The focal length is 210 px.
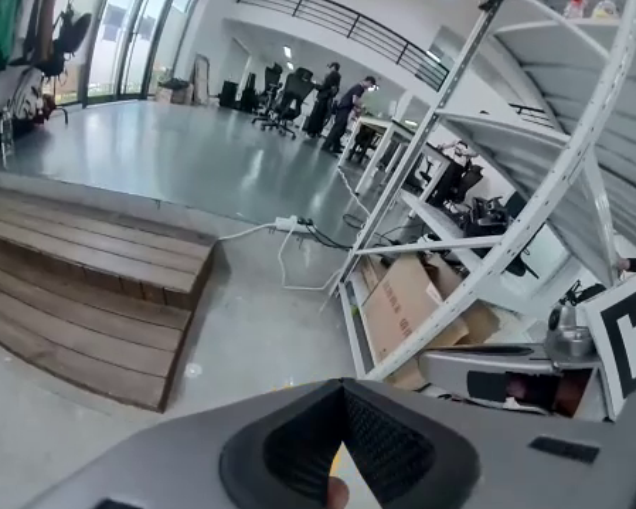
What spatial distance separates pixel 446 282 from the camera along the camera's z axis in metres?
0.684

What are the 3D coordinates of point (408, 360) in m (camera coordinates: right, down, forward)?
(0.270, 0.317, 0.557)

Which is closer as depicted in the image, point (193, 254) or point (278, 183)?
point (193, 254)

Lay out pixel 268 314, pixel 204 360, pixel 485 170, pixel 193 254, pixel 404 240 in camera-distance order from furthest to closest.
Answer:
1. pixel 485 170
2. pixel 404 240
3. pixel 268 314
4. pixel 193 254
5. pixel 204 360

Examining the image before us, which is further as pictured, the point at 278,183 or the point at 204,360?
the point at 278,183

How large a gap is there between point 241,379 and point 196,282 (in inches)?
15.04

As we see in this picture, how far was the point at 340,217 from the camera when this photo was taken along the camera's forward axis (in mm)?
1378

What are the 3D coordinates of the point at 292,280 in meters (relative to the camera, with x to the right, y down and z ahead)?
(-0.133, 0.131, 1.102)

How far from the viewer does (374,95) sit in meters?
5.183

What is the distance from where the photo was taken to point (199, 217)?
0.877 meters

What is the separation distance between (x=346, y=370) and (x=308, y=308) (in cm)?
35.8

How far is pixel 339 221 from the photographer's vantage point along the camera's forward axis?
1311mm

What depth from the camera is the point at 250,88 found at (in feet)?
16.102

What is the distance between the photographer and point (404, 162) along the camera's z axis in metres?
0.797

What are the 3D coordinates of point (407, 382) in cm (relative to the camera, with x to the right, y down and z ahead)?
(26.5, 38.1, 53.9)

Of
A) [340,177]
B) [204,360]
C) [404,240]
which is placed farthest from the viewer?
[340,177]

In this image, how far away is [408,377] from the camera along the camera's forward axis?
53.7 cm

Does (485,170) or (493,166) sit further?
(485,170)

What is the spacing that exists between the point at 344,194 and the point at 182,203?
1.316 meters

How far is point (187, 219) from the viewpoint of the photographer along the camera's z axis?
34.33 inches

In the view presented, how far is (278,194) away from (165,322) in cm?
91.7

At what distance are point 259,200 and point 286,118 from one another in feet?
9.604

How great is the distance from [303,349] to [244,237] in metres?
0.561
